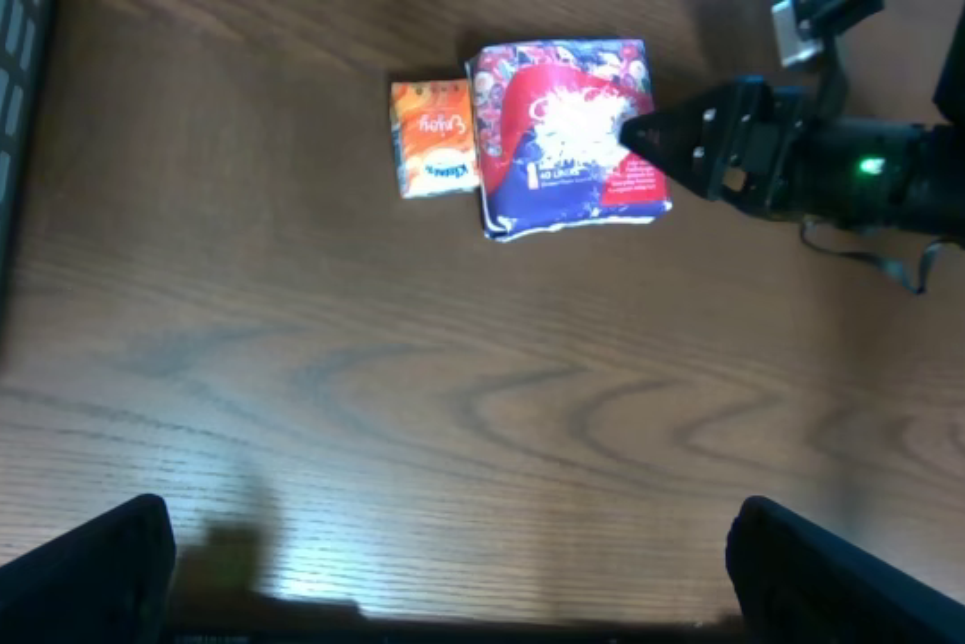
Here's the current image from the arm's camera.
The orange packet lies at roughly 38.9 cm from the camera.
To center the orange packet on the tool axis, the gripper moves 1.1 cm to the left and 3.1 cm up.
